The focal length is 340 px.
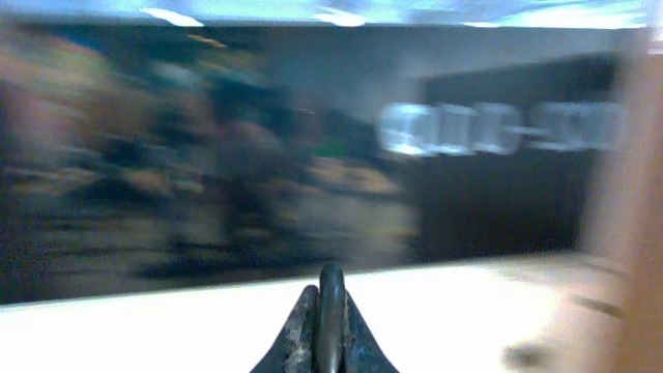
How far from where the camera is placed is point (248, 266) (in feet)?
2.382

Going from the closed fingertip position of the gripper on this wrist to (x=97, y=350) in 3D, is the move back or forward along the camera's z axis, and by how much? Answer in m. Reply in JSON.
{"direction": "forward", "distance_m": 0.443}

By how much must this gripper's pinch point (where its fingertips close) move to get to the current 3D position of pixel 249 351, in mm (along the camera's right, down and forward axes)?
(-137, 253, 483)

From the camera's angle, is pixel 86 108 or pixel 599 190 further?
pixel 599 190

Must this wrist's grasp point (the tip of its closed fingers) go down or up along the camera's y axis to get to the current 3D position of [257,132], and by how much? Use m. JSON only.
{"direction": "up", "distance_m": 0.143}

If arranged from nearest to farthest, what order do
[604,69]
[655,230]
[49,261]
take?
[655,230] < [49,261] < [604,69]

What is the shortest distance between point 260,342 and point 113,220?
37.7cm

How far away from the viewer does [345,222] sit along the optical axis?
753 millimetres

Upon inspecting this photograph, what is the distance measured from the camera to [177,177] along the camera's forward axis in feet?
2.200

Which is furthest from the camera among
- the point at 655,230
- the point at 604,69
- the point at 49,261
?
the point at 604,69

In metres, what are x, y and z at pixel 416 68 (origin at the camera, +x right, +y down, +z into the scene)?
(0.194, -0.256, 0.739)

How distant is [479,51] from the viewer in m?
0.755

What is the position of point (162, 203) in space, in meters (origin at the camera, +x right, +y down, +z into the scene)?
(-0.334, 0.037, 0.671)

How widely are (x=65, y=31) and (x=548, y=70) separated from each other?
1005 millimetres

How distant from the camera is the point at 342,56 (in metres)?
0.706

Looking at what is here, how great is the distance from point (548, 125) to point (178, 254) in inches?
34.96

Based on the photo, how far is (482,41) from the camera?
2.474ft

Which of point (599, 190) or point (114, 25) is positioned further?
point (599, 190)

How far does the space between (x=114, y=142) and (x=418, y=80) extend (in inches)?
24.98

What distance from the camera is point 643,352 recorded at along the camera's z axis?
0.614 meters

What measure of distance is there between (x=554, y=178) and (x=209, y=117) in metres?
0.812

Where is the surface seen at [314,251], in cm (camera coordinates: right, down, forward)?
(-3.2, 14.8, 75.0)

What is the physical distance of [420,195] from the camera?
77.3 centimetres

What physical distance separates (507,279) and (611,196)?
362 millimetres

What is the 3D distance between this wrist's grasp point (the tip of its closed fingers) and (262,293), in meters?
0.568

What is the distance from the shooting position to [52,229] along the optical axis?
639 mm
